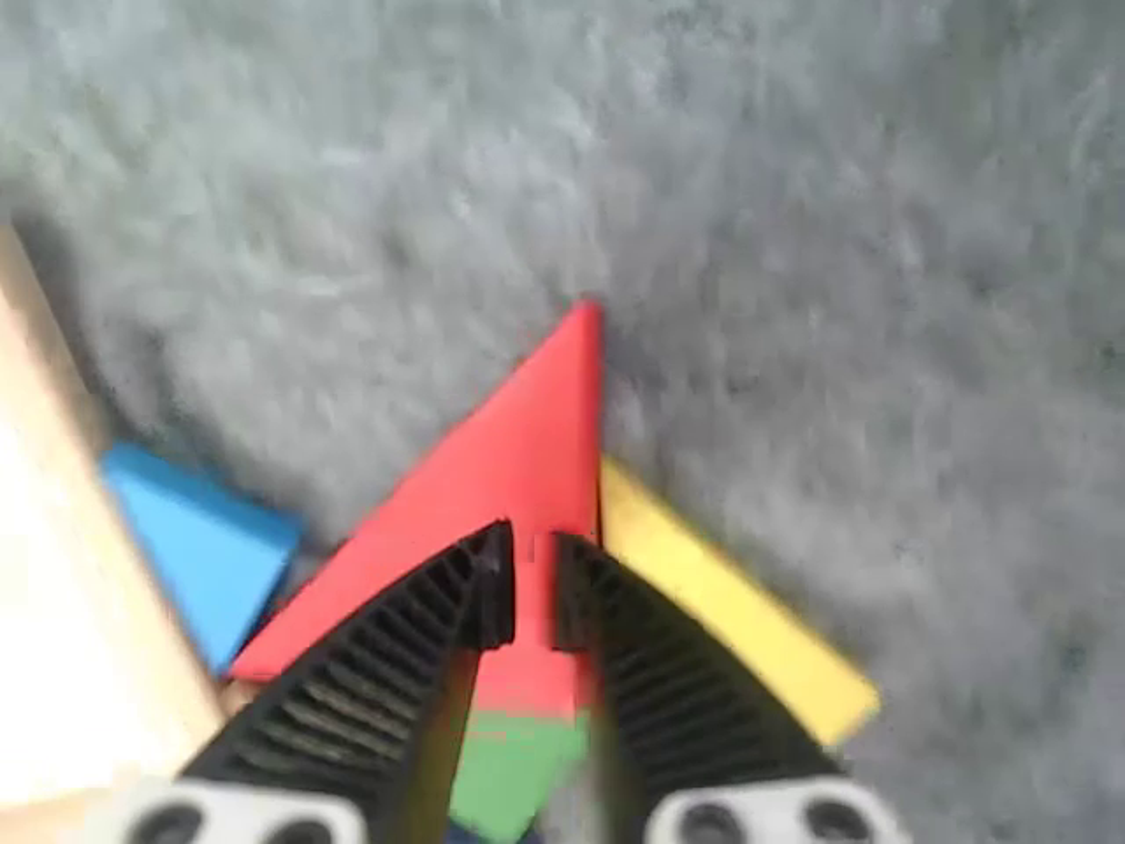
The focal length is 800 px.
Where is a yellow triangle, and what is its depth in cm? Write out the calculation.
Location: (811, 677)
Opposite edges: (601, 494), (860, 725)
Size in the image = √((860 − 601)² + (725 − 494)²) = 347 px
Actual size ≈ 6.8 cm
Distance from the camera = focal length × actual size ÷ size in the image = 800 × 6.8 ÷ 347 = 15.7 cm
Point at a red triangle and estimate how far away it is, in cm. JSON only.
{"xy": [517, 461], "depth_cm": 14.1}
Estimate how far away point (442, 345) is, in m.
0.139
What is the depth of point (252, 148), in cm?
13.0
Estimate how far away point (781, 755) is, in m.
0.081
